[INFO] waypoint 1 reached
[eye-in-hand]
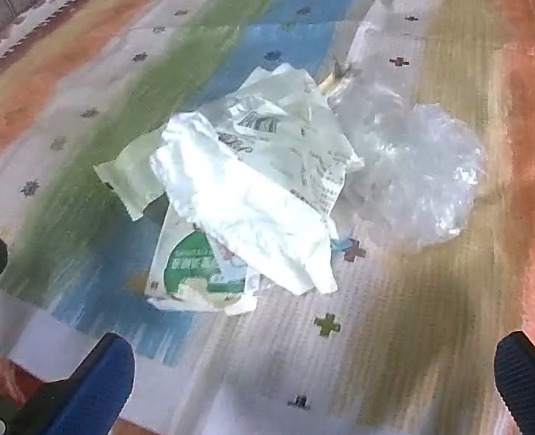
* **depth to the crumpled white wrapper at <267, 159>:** 29.1 cm
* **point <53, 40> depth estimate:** 65.7 cm
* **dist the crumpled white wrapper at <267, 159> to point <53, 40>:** 58.0 cm
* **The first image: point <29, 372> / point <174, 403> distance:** 12.3 cm
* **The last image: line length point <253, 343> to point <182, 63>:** 36.4 cm
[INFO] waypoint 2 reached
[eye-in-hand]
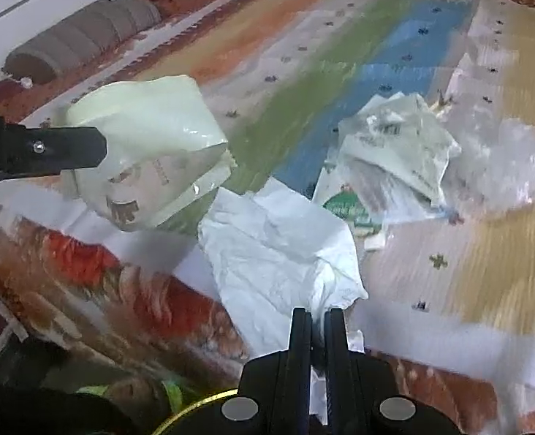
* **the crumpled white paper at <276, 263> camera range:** 14.1 cm
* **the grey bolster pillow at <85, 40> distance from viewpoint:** 95.1 cm
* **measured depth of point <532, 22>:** 71.5 cm
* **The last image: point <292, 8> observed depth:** 92.9 cm
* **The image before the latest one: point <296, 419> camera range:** 23.6 cm
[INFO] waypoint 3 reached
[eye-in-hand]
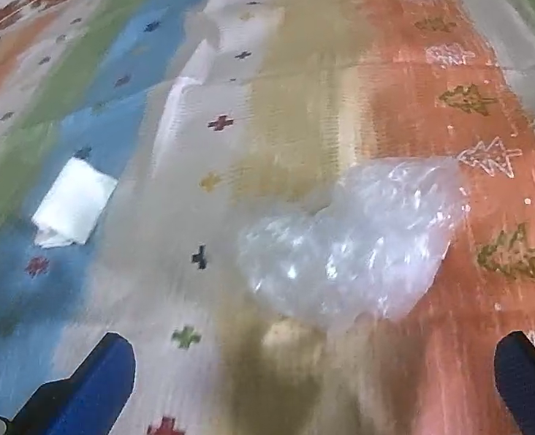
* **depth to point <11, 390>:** 24.4 cm
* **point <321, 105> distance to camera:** 32.9 cm
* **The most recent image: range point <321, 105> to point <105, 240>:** 18.6 cm
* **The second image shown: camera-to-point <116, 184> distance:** 20.9 cm
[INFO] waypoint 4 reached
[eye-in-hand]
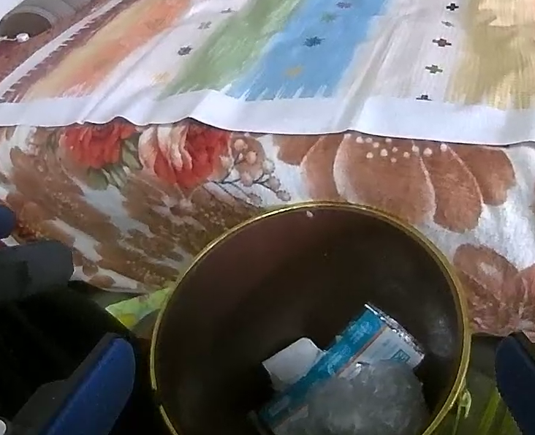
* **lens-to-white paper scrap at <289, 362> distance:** 49.2 cm
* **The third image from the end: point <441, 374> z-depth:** 29.3 cm
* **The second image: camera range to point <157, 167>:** 20.8 cm
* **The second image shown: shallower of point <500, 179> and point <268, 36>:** point <500, 179>
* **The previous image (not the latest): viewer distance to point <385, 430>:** 17.8 cm
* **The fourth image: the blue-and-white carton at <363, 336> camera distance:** 44.1 cm
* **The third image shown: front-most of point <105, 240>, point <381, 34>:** point <105, 240>
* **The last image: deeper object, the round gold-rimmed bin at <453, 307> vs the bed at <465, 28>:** the bed
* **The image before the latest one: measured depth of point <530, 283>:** 20.8 cm
